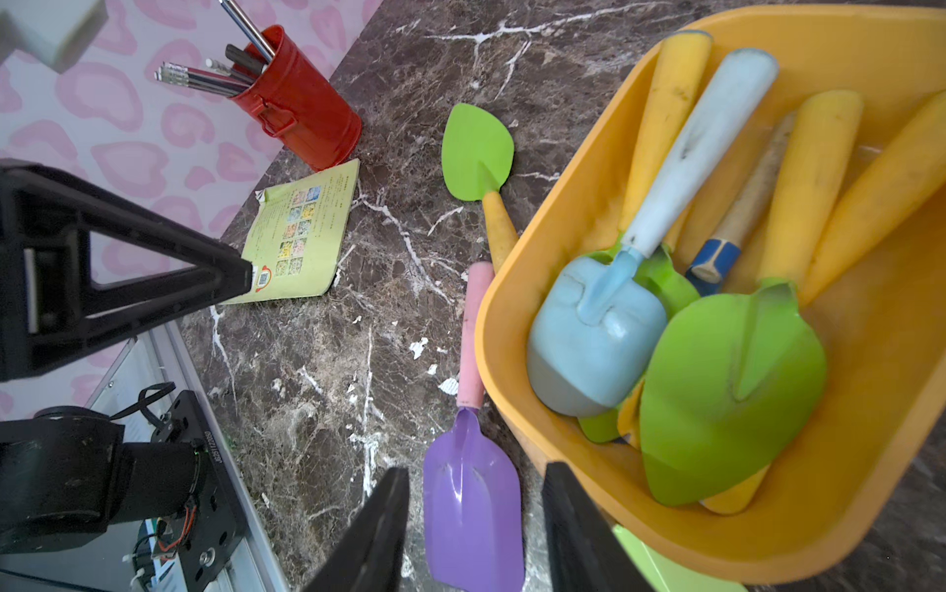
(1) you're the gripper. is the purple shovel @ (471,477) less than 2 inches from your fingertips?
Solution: No.
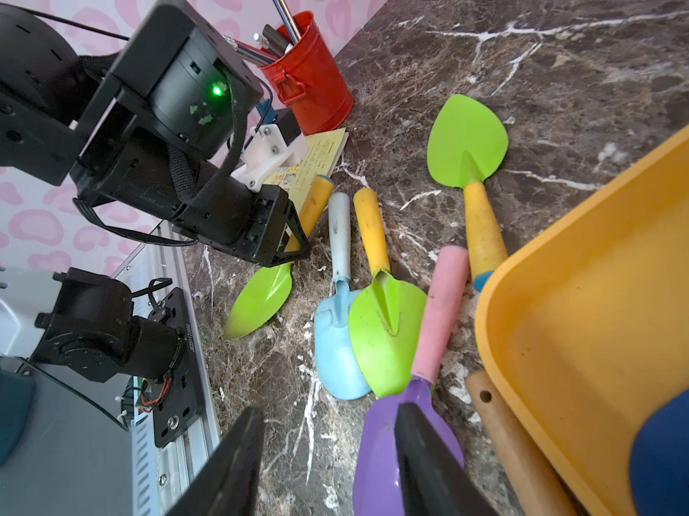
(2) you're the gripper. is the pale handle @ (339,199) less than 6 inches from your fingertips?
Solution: No.
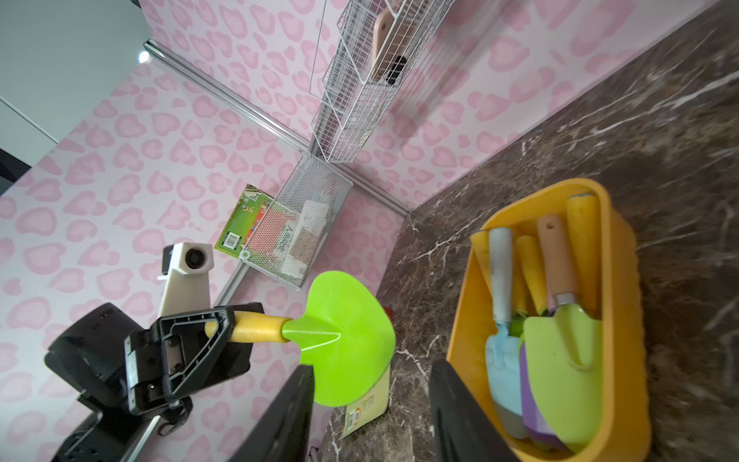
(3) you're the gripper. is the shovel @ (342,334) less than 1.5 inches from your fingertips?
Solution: No.
